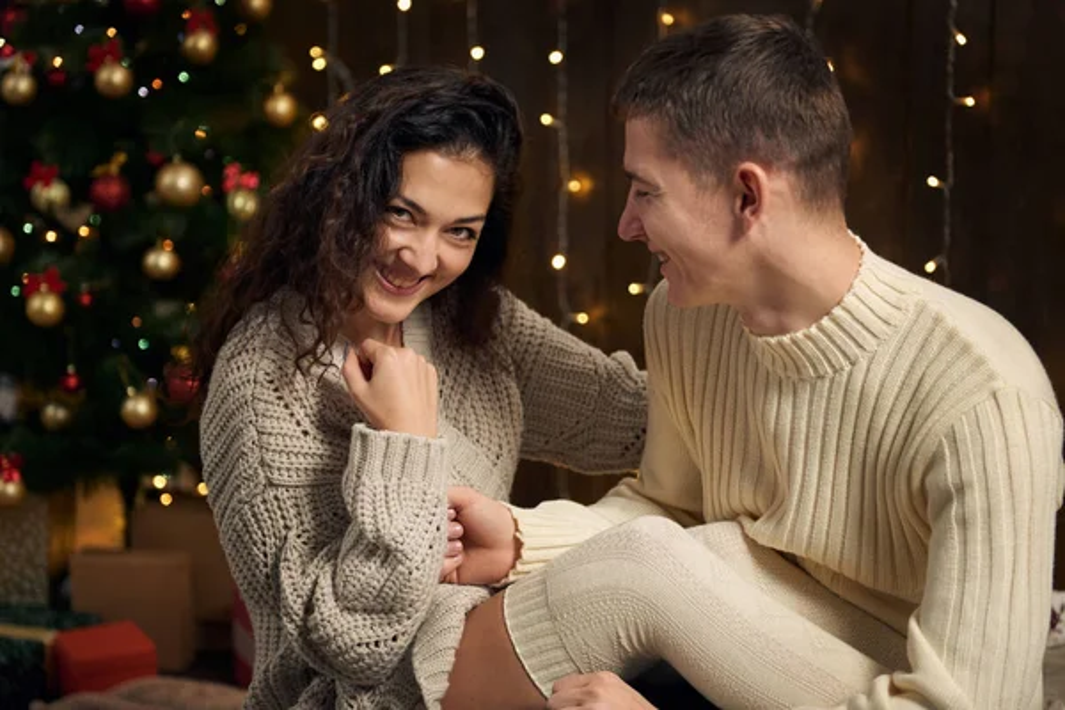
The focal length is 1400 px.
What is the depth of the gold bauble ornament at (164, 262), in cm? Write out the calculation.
Edge pixels: (142, 262), (181, 262)
Physical size ≈ 8.6 cm
Apparent size = 181 - 142 = 39 px
Depth = focal length · physical size / apparent size = 1400 · 8.6 / 39 = 308.7 cm
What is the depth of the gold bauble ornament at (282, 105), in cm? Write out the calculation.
Edge pixels: (268, 96), (294, 120)
Physical size ≈ 8.1 cm
Apparent size = √((294 - 268)² + (120 - 96)²) = 35 px
Depth = focal length · physical size / apparent size = 1400 · 8.1 / 35 = 324.0 cm
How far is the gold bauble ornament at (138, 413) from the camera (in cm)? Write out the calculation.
Edge pixels: (120, 410), (157, 410)
Physical size ≈ 8.4 cm
Apparent size = 157 - 120 = 37 px
Depth = focal length · physical size / apparent size = 1400 · 8.4 / 37 = 317.8 cm
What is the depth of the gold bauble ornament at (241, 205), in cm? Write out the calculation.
Edge pixels: (226, 204), (259, 204)
Physical size ≈ 7.3 cm
Apparent size = 259 - 226 = 33 px
Depth = focal length · physical size / apparent size = 1400 · 7.3 / 33 = 309.7 cm
